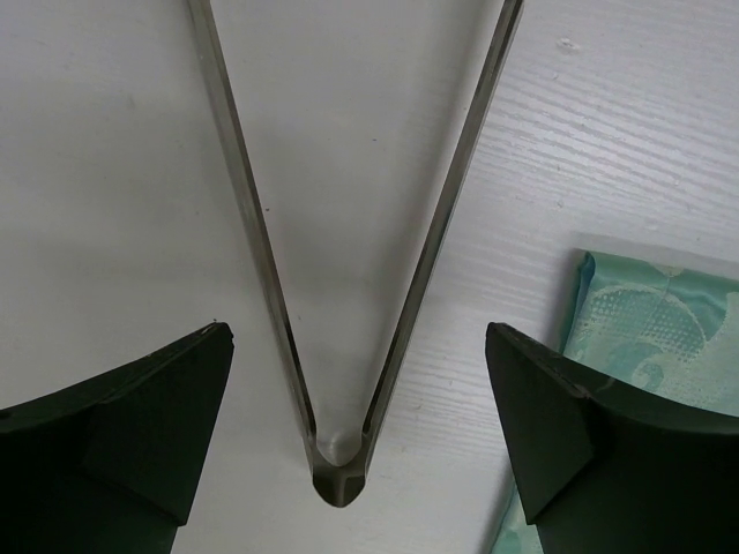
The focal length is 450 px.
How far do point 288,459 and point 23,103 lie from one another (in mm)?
173

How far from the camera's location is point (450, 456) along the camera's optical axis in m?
0.20

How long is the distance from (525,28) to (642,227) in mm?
84

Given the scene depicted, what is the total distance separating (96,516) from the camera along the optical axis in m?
0.08

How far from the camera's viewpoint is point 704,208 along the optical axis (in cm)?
16.6

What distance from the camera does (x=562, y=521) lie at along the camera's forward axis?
89 mm

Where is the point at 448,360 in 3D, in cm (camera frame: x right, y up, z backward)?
(3.1, -3.1, -18.4)

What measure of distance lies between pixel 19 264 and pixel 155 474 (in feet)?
0.43

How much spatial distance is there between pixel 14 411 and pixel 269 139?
0.380ft

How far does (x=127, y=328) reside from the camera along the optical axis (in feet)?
0.60

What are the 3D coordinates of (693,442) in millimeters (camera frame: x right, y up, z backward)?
(37, -18, -51)

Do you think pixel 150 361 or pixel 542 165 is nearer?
pixel 150 361

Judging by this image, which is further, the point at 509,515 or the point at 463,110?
the point at 509,515

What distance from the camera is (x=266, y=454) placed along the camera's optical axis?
198 millimetres

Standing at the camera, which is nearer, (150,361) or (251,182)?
(150,361)

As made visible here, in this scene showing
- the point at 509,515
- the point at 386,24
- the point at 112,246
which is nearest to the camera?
the point at 386,24

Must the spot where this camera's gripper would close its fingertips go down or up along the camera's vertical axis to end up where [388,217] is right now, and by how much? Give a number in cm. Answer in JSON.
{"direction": "up", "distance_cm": 4.1}

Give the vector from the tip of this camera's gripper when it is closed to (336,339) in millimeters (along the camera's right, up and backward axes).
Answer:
(-9, -7, -34)

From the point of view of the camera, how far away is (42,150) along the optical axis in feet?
0.55

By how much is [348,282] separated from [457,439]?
0.273ft

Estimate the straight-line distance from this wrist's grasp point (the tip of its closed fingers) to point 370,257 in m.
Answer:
0.04

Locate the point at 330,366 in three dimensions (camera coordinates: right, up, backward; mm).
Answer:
(-17, -34, -186)

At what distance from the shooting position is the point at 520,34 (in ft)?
0.50

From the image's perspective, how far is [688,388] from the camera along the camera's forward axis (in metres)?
0.18

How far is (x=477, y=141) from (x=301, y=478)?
0.522 ft

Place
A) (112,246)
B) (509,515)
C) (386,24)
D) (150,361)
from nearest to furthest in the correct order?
(150,361), (386,24), (112,246), (509,515)

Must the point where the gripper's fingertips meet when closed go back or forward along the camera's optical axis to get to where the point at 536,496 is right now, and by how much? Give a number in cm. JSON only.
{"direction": "back", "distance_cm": 4.6}
